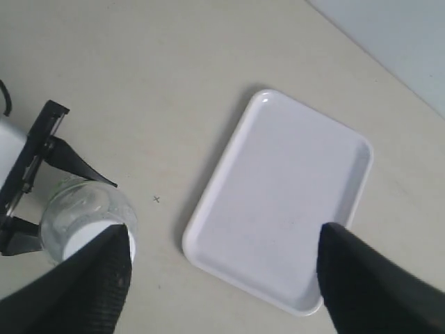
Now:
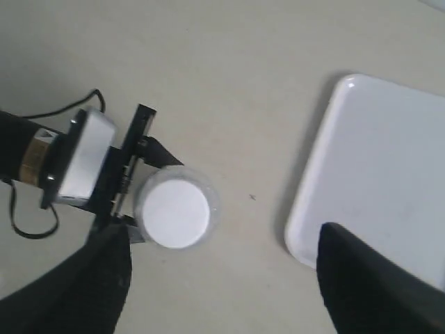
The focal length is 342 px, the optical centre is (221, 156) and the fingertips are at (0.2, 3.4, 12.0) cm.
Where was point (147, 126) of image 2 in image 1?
[55, 125]
